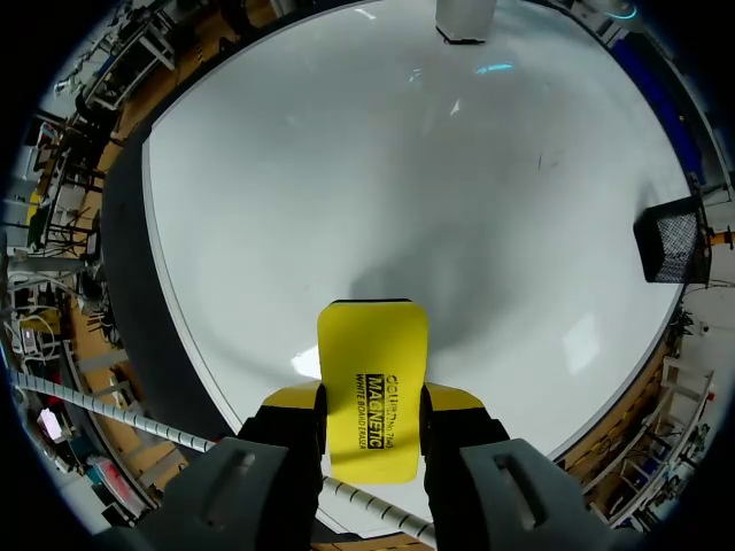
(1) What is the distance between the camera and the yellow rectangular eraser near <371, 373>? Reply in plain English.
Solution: I'd say 0.096 meters.
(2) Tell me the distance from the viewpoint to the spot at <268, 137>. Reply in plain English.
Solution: 0.160 meters or so.
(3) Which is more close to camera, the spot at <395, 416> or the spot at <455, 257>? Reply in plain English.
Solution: The closer one is the spot at <395, 416>.
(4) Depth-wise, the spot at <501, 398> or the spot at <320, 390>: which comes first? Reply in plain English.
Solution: The spot at <320, 390> is closest.
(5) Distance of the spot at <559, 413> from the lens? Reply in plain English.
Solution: Approximately 0.146 meters.
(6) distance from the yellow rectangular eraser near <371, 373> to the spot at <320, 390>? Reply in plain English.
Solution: Roughly 0.023 meters in a straight line.
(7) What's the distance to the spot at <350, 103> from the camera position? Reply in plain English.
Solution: About 0.156 meters from the camera.
